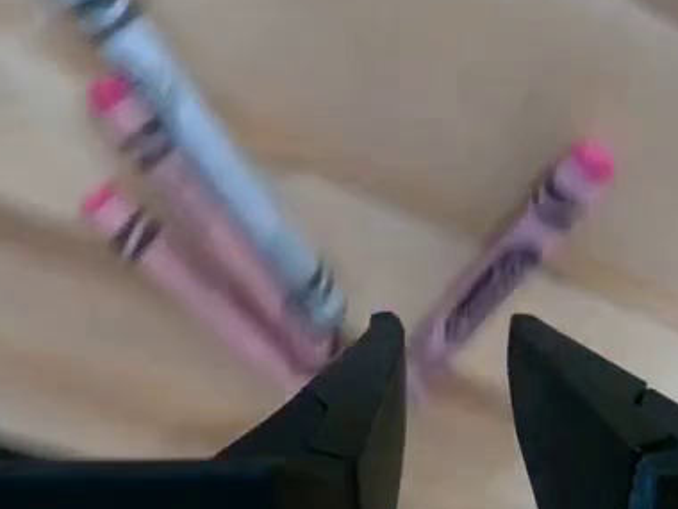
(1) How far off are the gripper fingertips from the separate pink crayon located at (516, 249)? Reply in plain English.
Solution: It measures 0.021 m.
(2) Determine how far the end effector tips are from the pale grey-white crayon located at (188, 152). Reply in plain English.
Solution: 0.061 m away.
